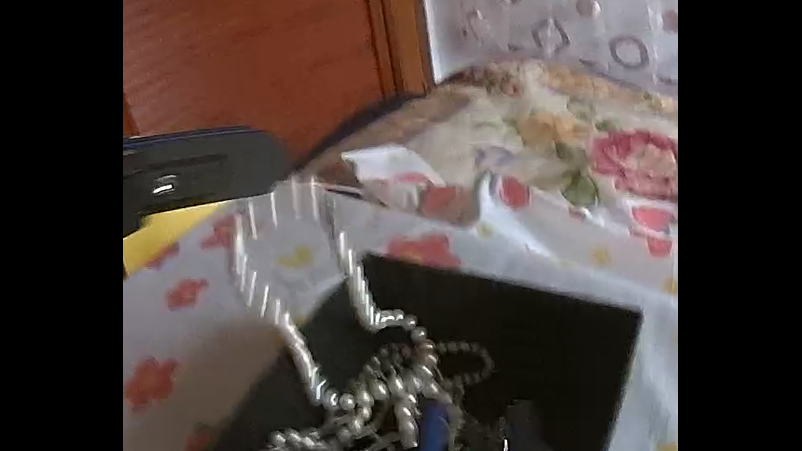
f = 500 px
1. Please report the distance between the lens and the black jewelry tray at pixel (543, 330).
19 centimeters
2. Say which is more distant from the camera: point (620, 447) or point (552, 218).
point (552, 218)
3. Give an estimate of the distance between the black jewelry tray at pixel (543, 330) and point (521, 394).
4 centimeters
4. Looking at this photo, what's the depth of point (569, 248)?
54 centimeters
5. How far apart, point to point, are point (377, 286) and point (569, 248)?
37 centimeters
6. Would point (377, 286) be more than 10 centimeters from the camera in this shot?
yes
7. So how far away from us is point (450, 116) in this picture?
108 centimeters
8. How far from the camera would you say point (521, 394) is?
21 centimeters
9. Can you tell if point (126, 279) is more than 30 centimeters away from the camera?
yes
